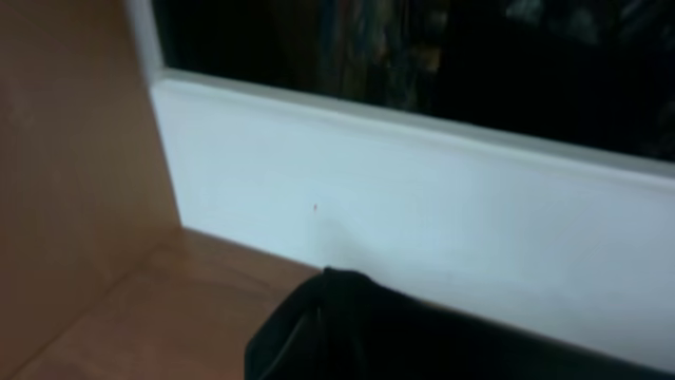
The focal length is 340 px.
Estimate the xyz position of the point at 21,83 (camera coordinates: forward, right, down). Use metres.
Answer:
(0.465, -0.437, -0.146)

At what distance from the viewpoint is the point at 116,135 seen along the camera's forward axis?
621 mm

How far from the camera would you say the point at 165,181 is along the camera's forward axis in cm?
76.3

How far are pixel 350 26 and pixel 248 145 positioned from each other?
29.1 centimetres

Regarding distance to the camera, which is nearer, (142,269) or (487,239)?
(487,239)

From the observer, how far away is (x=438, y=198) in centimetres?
59.7

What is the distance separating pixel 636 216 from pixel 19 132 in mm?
902

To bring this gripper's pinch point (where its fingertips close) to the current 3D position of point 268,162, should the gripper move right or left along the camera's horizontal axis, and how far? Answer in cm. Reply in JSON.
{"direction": "left", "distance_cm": 14.0}

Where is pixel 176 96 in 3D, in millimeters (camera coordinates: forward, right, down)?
(659, -317, -181)

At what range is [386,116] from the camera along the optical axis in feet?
1.845

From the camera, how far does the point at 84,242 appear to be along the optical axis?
0.613 metres

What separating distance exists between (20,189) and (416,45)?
0.619 meters

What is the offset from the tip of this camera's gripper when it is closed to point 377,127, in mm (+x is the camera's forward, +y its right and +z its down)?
(468, 61, -137)

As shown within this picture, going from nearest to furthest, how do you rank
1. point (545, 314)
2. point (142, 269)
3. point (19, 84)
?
point (19, 84), point (545, 314), point (142, 269)

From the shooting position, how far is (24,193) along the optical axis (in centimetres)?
50.1

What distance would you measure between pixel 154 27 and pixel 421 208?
0.585 meters

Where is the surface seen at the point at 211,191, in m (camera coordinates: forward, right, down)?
(0.765, -0.288, 0.002)

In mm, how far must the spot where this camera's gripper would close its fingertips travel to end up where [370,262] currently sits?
643

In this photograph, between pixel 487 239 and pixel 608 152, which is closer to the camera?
pixel 608 152

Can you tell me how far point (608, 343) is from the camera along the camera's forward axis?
0.639 meters

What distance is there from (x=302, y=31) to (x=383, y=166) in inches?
10.17

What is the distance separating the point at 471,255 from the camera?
635mm

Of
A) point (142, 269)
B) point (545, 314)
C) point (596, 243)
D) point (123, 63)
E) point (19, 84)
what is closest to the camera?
point (19, 84)

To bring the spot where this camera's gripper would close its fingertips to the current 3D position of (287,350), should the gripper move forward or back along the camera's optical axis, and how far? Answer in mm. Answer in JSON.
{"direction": "back", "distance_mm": 32}

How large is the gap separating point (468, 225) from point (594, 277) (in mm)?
225

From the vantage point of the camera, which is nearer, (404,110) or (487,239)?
(404,110)

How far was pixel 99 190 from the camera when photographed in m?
0.617
